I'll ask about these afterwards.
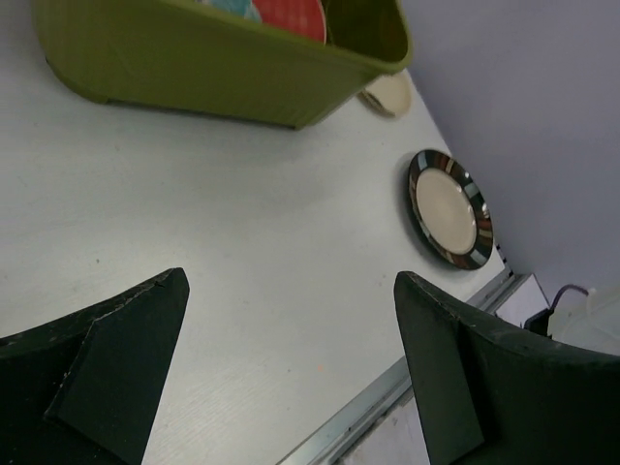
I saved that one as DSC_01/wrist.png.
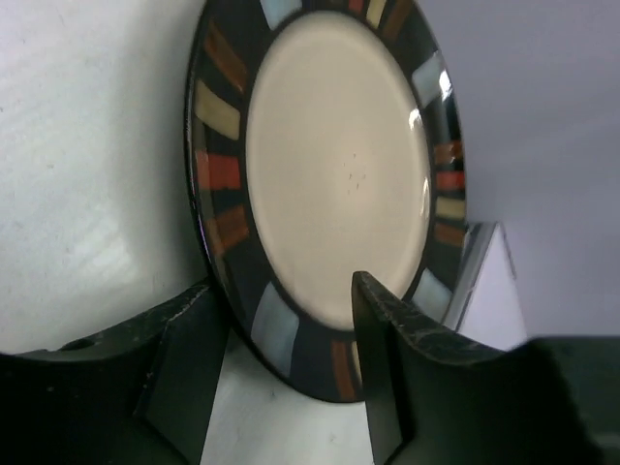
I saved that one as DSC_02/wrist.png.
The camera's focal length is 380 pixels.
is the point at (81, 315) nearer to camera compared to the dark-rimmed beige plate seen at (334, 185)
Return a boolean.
True

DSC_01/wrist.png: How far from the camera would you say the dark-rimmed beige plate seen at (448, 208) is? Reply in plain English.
I'd estimate 26.5 in.

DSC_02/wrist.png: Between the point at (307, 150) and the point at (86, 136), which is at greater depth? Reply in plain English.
The point at (307, 150), by depth.

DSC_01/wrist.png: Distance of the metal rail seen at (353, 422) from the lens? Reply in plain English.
About 17.1 in from the camera.

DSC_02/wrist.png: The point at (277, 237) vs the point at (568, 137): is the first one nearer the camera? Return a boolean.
True

